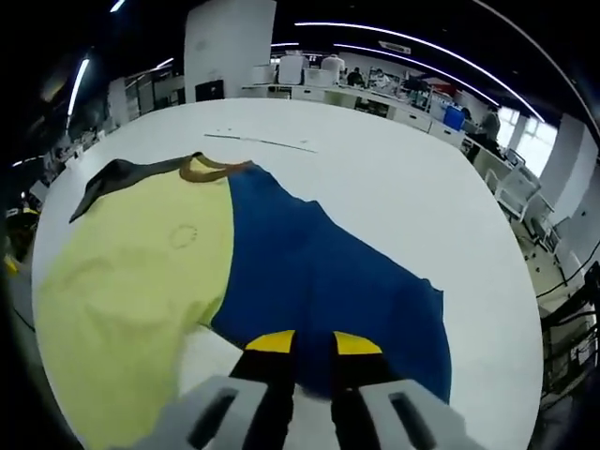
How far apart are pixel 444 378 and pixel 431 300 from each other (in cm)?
6.2

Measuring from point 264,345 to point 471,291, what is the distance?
0.690 ft

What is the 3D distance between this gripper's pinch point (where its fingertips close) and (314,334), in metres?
0.013

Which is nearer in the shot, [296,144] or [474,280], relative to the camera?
[474,280]

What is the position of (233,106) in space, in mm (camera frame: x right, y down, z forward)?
(-326, -578, 664)

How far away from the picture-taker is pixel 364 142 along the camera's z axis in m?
0.404

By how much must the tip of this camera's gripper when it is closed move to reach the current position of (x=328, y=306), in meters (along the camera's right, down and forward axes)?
(0.002, -0.009, 0.005)

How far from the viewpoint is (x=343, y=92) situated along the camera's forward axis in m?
1.711

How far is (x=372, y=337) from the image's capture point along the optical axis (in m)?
0.118

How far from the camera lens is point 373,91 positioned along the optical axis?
12.621 ft

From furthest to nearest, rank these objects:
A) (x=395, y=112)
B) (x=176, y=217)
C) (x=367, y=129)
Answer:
1. (x=395, y=112)
2. (x=367, y=129)
3. (x=176, y=217)

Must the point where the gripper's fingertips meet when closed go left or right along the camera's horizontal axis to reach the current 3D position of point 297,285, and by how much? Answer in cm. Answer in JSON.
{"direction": "left", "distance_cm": 2.0}

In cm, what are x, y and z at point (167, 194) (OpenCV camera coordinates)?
(-19.2, -6.1, 21.1)

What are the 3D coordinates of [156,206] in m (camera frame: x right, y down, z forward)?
(-0.196, -0.043, 0.193)

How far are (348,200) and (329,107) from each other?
700 mm

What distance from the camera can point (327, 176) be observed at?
0.271 metres

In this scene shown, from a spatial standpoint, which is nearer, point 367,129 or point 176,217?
point 176,217

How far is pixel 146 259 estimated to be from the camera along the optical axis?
0.142 metres

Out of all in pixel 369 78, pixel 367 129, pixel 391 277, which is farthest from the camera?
pixel 369 78

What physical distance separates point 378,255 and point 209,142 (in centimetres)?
39.9

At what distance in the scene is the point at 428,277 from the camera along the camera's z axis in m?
0.167

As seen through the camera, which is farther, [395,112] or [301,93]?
[301,93]

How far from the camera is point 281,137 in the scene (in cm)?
37.4

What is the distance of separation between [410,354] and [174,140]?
0.608 m

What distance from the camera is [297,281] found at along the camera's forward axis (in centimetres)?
14.7

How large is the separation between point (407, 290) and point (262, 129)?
1.457ft

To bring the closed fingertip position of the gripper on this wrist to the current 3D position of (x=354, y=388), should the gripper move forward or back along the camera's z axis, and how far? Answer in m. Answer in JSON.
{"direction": "back", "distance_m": 0.072}
